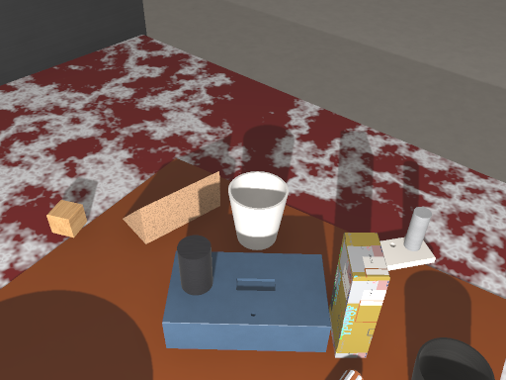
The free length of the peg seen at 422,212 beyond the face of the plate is 0.058 meters.
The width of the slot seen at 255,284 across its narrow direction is 0.016 meters.
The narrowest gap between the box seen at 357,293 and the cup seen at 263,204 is 0.110 meters.
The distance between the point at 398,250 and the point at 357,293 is 0.201 meters.
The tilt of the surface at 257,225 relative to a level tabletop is 82 deg.
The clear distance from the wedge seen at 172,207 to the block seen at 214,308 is 0.073 meters.
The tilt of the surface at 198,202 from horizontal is 90 deg.
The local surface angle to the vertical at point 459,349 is 5 deg.
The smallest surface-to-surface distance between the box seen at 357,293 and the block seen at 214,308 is 0.008 meters.
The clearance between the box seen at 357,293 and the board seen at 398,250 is 0.070 meters.
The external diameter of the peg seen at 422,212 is 0.021 meters.
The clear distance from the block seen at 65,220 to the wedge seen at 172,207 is 0.047 meters.
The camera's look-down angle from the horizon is 40 deg.
